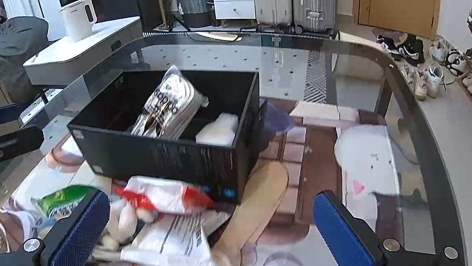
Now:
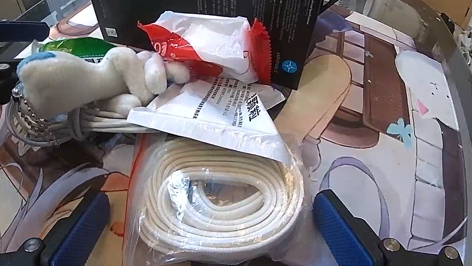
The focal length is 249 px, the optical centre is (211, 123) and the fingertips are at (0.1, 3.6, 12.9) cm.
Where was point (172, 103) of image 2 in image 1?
[147, 239]
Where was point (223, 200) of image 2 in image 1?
out of view
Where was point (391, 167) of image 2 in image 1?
[319, 252]
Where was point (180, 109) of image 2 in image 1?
[152, 245]
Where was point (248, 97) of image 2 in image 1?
[198, 225]
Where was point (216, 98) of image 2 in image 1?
[177, 228]
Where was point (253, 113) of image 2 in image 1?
[198, 242]
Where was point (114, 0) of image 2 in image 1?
[95, 150]
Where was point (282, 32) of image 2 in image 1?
[216, 174]
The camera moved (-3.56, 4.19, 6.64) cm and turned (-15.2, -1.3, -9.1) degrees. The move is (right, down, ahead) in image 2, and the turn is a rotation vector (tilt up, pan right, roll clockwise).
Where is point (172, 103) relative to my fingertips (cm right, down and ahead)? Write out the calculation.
In image 1: (147, 239)
Lens distortion: too large to triangulate
Depth by eye ≈ 12.3 cm
Right of the camera = (x - centre x) * depth / focal length = (172 - 211) * 12.3 / 249 = -1.9 cm
Down from the camera = (y - centre y) * depth / focal length = (103 - 123) * 12.3 / 249 = -1.0 cm
From the fingertips = (right, down, depth) - fingertips = (-1.9, -1.0, 12.3) - (0.1, 3.6, 12.9) = (-2.0, -4.6, -0.6) cm
Between the fingers? no
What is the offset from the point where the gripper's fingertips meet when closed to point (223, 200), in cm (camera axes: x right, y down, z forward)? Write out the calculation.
In image 1: out of view, so can't triangulate
Depth by eye ≈ 10.5 cm
Right of the camera = (x - centre x) * depth / focal length = (223 - 211) * 10.5 / 249 = 0.5 cm
Down from the camera = (y - centre y) * depth / focal length = (200 - 123) * 10.5 / 249 = 3.2 cm
From the fingertips = (right, down, depth) - fingertips = (0.5, 3.2, 10.5) - (0.1, 3.6, 12.9) = (0.4, -0.4, -2.4) cm
Between the fingers? yes
